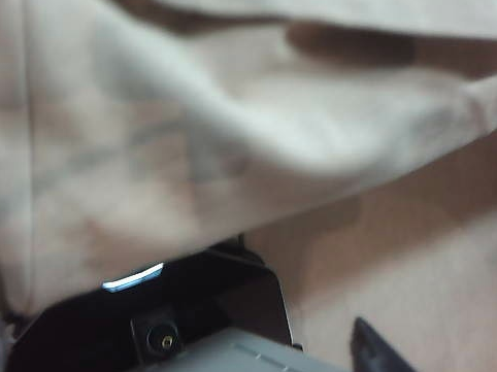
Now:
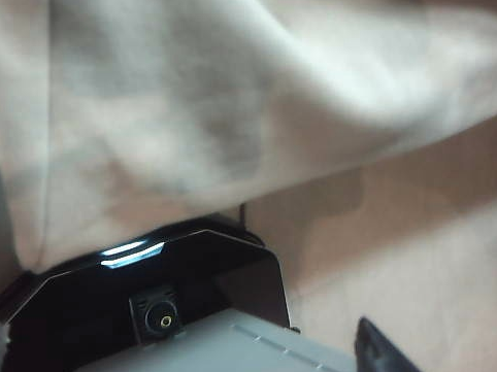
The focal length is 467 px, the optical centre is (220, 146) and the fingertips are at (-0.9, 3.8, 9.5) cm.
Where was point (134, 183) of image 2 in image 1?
[110, 238]
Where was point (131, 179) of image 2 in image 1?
[107, 235]
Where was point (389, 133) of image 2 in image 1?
[340, 179]
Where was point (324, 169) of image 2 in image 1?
[284, 212]
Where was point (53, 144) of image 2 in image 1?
[36, 212]
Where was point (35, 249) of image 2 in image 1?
[24, 299]
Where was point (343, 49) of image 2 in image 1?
[294, 111]
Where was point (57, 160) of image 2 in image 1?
[40, 224]
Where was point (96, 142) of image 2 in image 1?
[74, 207]
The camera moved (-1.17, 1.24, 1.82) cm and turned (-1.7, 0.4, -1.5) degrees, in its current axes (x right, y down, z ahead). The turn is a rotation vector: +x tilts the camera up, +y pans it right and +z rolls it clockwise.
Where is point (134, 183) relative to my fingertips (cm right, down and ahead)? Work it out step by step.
In image 1: (110, 238)
Lens distortion: small
Without the rotation = (110, 238) rotated by (1.7, -0.4, 1.5) degrees = (105, 221)
Parallax in y = 221 - 183 = 38 px
Pixels from centre = 221 - 146 = 75 px
Depth = (focal length · move down - pixels from centre · move ahead) / parallax = (467 · 1.24 - 75 · 1.82) / 38 = (579.08 - 136.5) / 38 = 442.58 / 38 = 11.6 cm
Right of the camera = (x - centre x) · depth / focal length = (134 - 220) · 11.6 / 467 = -2.1 cm
Down from the camera = (y - centre y) · depth / focal length = (183 - 146) · 11.6 / 467 = 0.9 cm
Offset = (right, down, depth) - fingertips = (-2.1, 0.9, 11.6) - (-0.9, 3.8, 9.5) = (-1.2, -2.9, 2.1) cm
Would the fingertips close on that exact spot? no
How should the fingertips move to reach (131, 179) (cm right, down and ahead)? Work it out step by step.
In image 1: (107, 235)
Lens distortion: small
Without the rotation = (107, 235) rotated by (1.7, -0.4, 1.5) degrees = (102, 218)
Parallax in y = 218 - 179 = 39 px
Pixels from centre = 218 - 146 = 72 px
Depth = (focal length · move down - pixels from centre · move ahead) / parallax = (467 · 1.24 - 72 · 1.82) / 39 = (579.08 - 131.04) / 39 = 448.04 / 39 = 11.5 cm
Right of the camera = (x - centre x) · depth / focal length = (131 - 220) · 11.5 / 467 = -2.2 cm
Down from the camera = (y - centre y) · depth / focal length = (179 - 146) · 11.5 / 467 = 0.8 cm
Offset = (right, down, depth) - fingertips = (-2.2, 0.8, 11.5) - (-0.9, 3.8, 9.5) = (-1.3, -3.0, 2.0) cm
Would the fingertips close on that exact spot? no
